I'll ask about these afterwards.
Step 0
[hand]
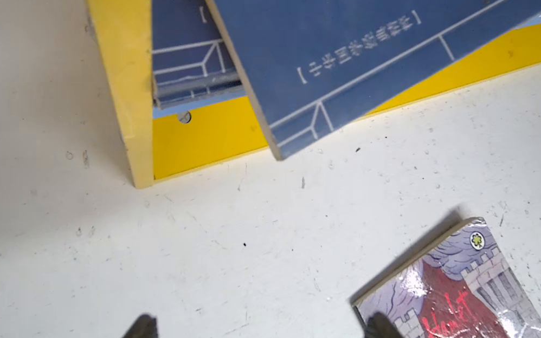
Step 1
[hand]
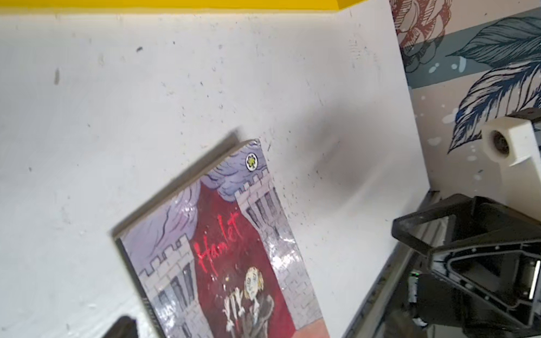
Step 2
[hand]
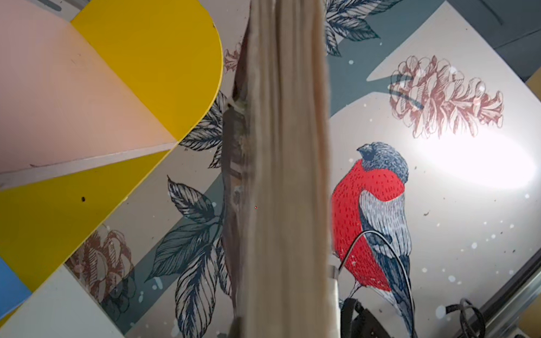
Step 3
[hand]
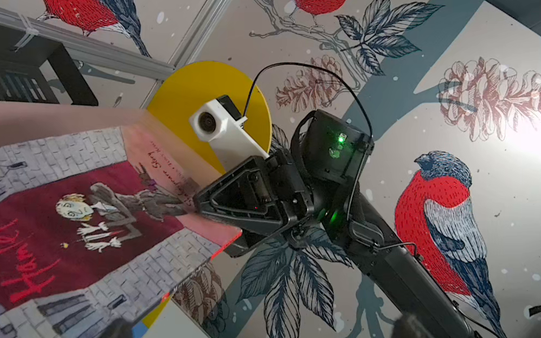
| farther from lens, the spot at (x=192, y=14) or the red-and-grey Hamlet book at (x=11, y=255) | the spot at (x=192, y=14) |
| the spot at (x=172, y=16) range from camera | 32 inches |
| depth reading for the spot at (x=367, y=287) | 34 inches |
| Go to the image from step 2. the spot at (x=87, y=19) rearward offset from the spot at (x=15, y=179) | 10 inches |
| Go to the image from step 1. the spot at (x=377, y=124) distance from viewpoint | 22 inches |
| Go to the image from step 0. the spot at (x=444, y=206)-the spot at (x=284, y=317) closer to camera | the spot at (x=284, y=317) |
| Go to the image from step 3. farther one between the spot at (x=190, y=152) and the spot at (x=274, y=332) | the spot at (x=274, y=332) |
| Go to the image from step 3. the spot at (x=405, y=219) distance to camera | 33 inches |
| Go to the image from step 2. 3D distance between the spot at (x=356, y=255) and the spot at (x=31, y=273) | 23 inches |
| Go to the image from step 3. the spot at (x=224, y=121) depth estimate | 14 inches |
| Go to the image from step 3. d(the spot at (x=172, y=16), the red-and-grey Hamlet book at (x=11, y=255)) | 28 inches |
